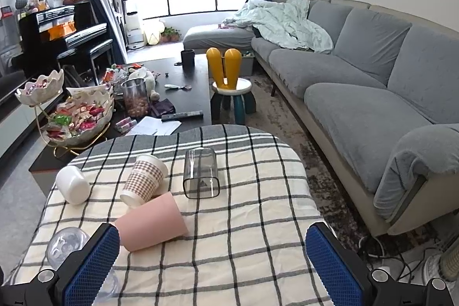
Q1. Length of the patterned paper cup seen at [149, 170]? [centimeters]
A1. 10.5 cm

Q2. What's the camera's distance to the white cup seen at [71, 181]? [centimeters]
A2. 42.2 cm

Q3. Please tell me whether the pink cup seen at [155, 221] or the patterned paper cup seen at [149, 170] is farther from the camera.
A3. the patterned paper cup

